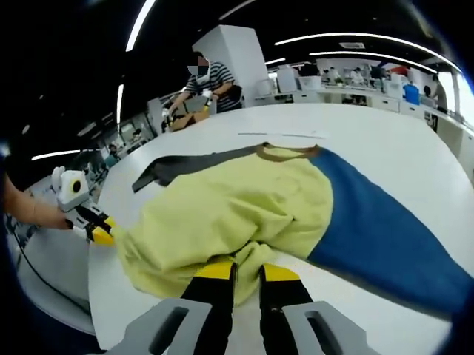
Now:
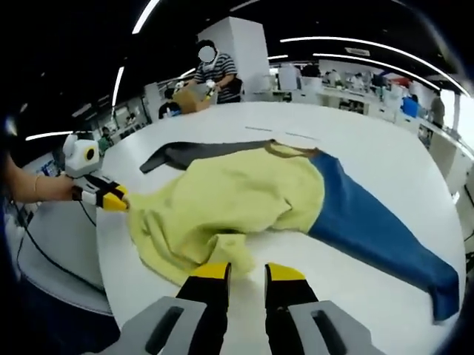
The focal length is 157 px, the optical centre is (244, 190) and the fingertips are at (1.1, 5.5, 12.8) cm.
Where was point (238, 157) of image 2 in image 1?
[227, 167]
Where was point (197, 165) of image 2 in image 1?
[180, 180]
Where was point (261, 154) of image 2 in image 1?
[253, 160]
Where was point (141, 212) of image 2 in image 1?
[128, 239]
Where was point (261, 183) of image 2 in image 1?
[252, 193]
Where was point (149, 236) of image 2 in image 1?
[136, 261]
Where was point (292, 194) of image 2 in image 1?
[292, 203]
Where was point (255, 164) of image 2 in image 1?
[245, 173]
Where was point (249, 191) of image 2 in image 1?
[240, 204]
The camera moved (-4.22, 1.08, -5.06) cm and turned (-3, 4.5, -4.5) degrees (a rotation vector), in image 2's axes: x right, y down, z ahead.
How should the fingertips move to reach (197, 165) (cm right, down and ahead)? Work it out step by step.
In image 1: (180, 180)
Lens distortion: small
With the camera's turn undone = (180, 180) rotated by (3, -4.5, 4.5) degrees = (166, 165)
Disparity in x = 166 - 197 = -31 px
Pixels from centre = 166 - 244 = -78 px
Depth = (focal length * move right - pixels from centre * move ahead) / disparity = (157 * (-4.22) - (-78) * (-5.06)) / (-31) = (-662.54 - 394.68) / (-31) = -1057.22 / (-31) = 34.1 cm
Right of the camera ~ -10.8 cm
Down from the camera ~ -5.7 cm
From the fingertips = (right, down, depth) - fingertips = (-10.8, -5.7, 34.1) - (1.1, 5.5, 12.8) = (-11.9, -11.2, 21.3) cm
Between the fingers? no
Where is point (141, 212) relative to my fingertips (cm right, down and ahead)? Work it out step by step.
In image 1: (128, 239)
Lens distortion: too large to triangulate
Depth ~ 21.3 cm
Right of the camera ~ -16.7 cm
Down from the camera ~ 3.6 cm
From the fingertips = (right, down, depth) - fingertips = (-16.7, 3.6, 21.3) - (1.1, 5.5, 12.8) = (-17.8, -1.9, 8.5) cm
Between the fingers? no
